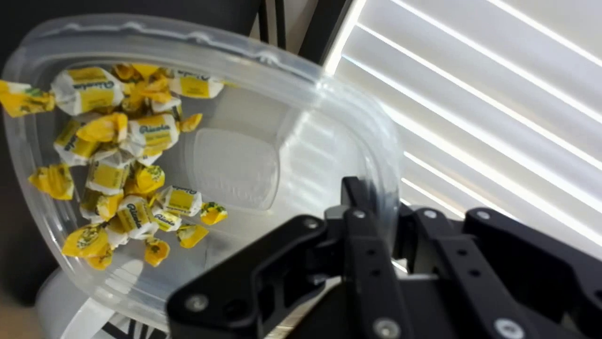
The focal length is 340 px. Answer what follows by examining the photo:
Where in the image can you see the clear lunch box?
[235,164]

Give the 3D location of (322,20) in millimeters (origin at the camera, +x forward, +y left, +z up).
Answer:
(710, -41, 310)

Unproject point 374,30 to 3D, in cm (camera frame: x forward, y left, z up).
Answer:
(69.0, -14.3, 28.1)

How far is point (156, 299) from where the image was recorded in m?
0.221

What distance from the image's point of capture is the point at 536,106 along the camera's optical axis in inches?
25.47

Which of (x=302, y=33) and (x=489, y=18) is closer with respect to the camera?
(x=489, y=18)

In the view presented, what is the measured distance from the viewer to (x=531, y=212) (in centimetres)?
78.4

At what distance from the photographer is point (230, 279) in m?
0.093

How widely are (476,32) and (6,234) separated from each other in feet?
2.434

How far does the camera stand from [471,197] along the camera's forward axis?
82.8 cm

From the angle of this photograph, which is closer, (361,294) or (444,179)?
(361,294)

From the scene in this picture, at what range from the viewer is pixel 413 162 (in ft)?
2.751

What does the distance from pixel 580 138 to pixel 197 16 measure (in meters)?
0.704

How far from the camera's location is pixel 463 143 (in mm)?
755

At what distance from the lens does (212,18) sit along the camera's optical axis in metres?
0.516

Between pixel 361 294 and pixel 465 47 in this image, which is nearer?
pixel 361 294

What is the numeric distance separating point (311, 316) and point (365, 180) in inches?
3.19

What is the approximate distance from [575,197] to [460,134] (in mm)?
266
